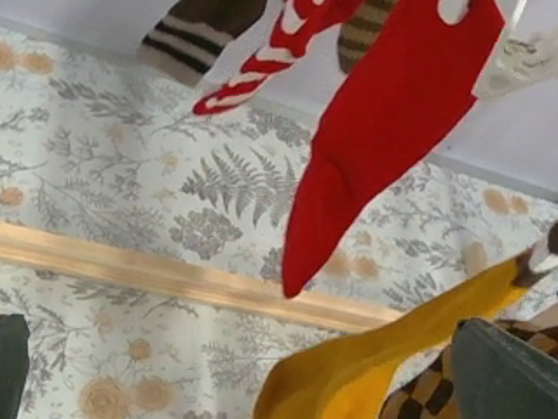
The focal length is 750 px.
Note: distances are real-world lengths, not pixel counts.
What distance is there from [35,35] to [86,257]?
0.848 feet

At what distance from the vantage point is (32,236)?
2.043 feet

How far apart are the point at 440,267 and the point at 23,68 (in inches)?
19.13

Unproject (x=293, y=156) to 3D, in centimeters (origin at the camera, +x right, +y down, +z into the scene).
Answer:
(1.5, -5.8, 82.9)

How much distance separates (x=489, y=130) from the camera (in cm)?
94.1

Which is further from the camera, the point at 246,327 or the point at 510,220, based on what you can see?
the point at 510,220

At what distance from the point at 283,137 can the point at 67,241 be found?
297 millimetres

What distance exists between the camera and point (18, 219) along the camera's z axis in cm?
62.9

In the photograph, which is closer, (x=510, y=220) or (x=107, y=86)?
(x=107, y=86)

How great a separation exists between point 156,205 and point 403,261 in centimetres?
28.2

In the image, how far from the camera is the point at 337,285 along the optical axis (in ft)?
2.481

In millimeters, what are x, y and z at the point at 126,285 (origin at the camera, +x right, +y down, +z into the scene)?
(-133, 66, 643)

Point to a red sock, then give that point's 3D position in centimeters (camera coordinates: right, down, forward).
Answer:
(389,110), at (5.5, -4.9, 38.0)

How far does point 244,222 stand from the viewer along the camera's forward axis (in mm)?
744

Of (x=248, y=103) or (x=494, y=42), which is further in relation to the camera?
(x=248, y=103)

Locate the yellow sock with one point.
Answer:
(363, 372)

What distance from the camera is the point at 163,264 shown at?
0.667 m

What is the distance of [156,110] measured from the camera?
2.527 feet

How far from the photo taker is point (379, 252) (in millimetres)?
808
